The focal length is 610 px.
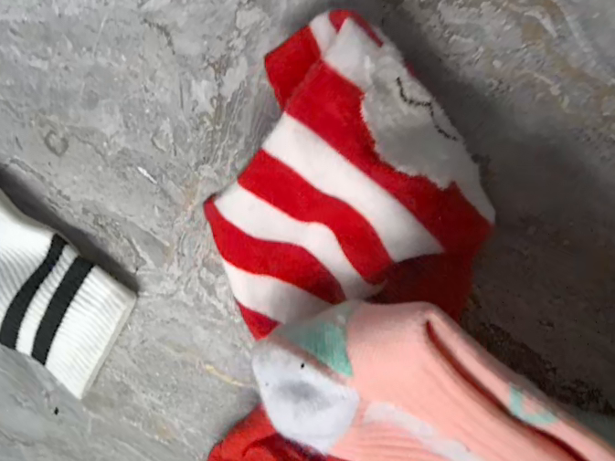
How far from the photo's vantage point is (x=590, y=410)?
0.753 ft

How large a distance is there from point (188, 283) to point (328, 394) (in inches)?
4.53

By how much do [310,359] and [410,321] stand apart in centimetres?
5.3

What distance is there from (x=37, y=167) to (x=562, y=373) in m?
0.25

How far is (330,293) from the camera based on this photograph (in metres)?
0.22

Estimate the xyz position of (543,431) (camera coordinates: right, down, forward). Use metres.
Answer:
(0.060, 0.048, 0.163)

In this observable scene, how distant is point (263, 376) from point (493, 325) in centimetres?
8.9

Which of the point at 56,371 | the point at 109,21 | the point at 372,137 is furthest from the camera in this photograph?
the point at 56,371

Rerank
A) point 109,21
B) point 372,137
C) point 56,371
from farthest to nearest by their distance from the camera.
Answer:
point 56,371
point 109,21
point 372,137

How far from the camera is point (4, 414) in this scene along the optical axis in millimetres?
362

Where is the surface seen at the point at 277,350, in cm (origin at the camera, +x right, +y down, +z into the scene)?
(-1.1, 3.8, 21.0)

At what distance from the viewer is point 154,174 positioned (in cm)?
27.4

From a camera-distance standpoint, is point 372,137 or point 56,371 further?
point 56,371

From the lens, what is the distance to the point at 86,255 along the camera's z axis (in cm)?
30.4

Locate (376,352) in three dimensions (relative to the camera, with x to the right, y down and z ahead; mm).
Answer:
(18, 30, 167)

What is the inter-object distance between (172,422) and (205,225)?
0.339 ft

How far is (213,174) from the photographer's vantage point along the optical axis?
26.2 cm

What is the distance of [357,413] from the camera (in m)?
0.19

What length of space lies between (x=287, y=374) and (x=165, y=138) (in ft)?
0.39

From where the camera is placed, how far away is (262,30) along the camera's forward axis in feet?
0.77

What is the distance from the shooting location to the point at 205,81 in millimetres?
251

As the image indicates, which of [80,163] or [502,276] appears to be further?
[80,163]
